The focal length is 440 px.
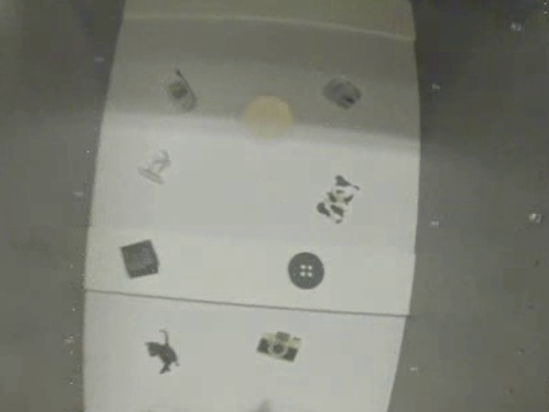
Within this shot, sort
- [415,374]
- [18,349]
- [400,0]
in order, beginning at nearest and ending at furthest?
[18,349], [415,374], [400,0]

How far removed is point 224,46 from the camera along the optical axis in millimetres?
489

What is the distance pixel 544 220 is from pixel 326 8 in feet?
1.354

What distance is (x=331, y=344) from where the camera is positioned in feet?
1.423

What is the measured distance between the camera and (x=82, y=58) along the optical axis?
0.379 metres

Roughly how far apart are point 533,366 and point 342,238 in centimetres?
26.7

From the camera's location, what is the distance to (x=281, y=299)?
1.439 feet

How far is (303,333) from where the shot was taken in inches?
17.09

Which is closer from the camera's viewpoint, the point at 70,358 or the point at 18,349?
the point at 18,349

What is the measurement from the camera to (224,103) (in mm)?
475

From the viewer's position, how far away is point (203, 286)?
0.436m

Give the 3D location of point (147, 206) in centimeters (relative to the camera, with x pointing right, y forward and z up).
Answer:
(-13.1, 44.7, 0.1)

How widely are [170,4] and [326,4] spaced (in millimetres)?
193

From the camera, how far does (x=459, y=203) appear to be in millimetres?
360

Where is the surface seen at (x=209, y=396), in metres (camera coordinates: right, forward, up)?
(-0.065, 0.415, -0.226)

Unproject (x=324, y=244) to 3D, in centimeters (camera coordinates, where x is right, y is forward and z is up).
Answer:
(5.3, 45.3, -4.4)

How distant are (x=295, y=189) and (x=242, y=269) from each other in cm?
11.1

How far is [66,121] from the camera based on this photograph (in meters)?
0.361

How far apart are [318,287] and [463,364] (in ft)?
0.605

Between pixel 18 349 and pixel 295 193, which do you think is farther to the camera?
pixel 295 193

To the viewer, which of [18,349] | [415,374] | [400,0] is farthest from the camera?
[400,0]

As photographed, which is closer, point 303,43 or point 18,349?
point 18,349

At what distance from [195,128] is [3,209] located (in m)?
0.247
